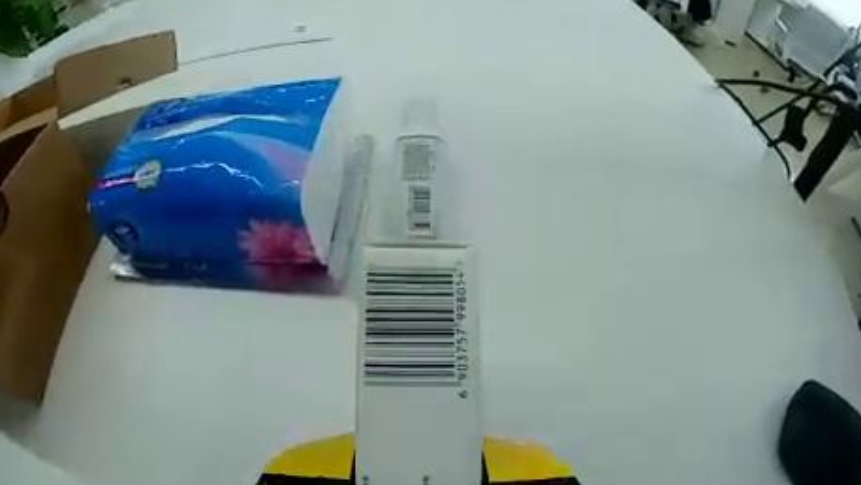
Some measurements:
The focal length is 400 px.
[request] Keeping the blue tissue pack at (219, 192) where it is, which way must the barcode at (410, 324) be moved to reach it, right or left?
[reply] left
[request] Is the barcode at (410, 324) wider than 0.009m in width? Reply YES or NO.
[reply] YES.
[request] Toward the blue tissue pack at (219, 192) in the image: is the barcode at (410, 324) moved up or down?
[reply] up
[request] Moving the blue tissue pack at (219, 192) so it sits at the barcode at (410, 324): farther from the camera, or closer to the camera?
[reply] closer
